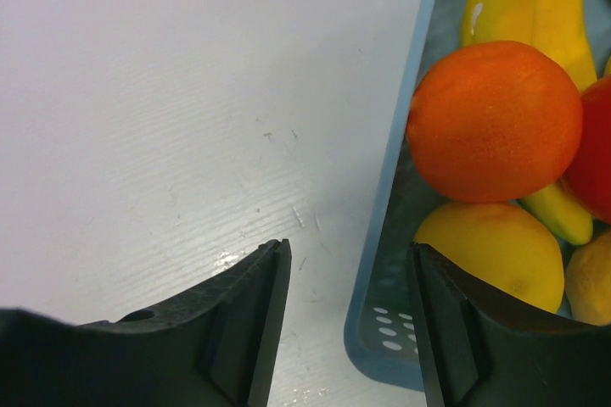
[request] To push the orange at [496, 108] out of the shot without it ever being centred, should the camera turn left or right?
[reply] left
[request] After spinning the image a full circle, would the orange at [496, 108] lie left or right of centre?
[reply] right
